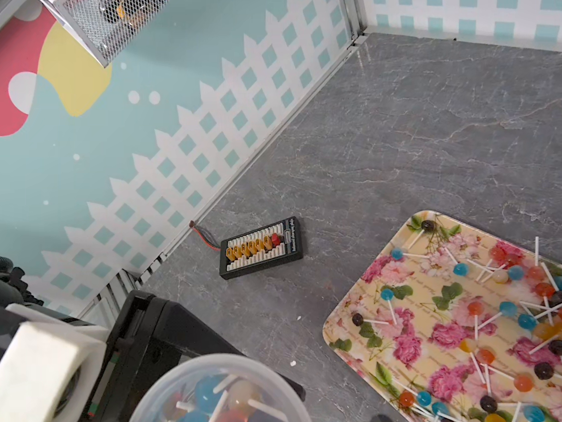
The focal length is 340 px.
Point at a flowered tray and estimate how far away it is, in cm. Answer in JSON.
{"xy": [403, 355], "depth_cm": 39.5}
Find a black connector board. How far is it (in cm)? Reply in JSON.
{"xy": [267, 247], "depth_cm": 59.1}
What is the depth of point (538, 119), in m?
0.472
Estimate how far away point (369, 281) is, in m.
0.462
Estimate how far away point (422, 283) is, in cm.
42.7
